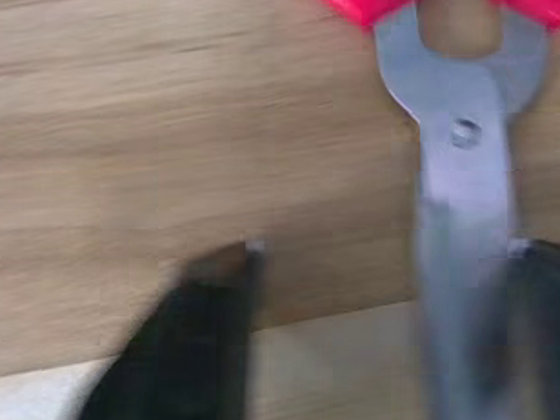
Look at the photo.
Compute the depth of the point at [322, 377] in camera coordinates. (Unit: centimeters) No need to be exact. Answer: 11 cm
How far back from the lens is the point at [15, 222]? (Unit: centimeters) No need to be exact. Answer: 11 cm
What is the distance between the camera and the point at [66, 153]? (Unit: centimeters) No need to be exact. Answer: 11 cm
Estimate depth: the point at [20, 60]. (Unit: centimeters) No need to be exact. Answer: 12 cm
How far does the camera sit from the point at [293, 230]? (Unit: centimeters) No need to be exact. Answer: 11 cm
